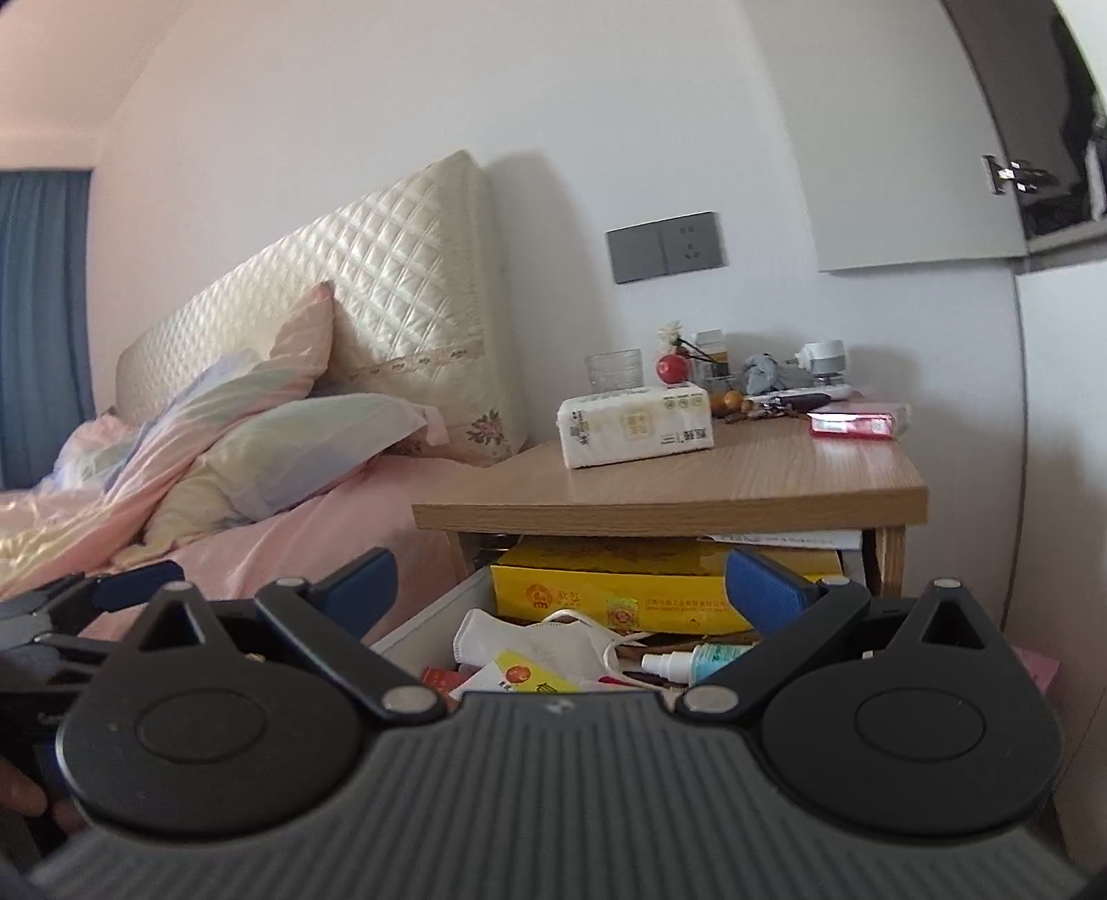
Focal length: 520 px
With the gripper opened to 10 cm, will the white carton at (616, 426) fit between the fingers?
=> Yes
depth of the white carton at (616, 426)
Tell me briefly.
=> It's about 44.7 cm away.
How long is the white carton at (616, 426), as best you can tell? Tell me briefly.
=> Roughly 13.3 cm at its longest.
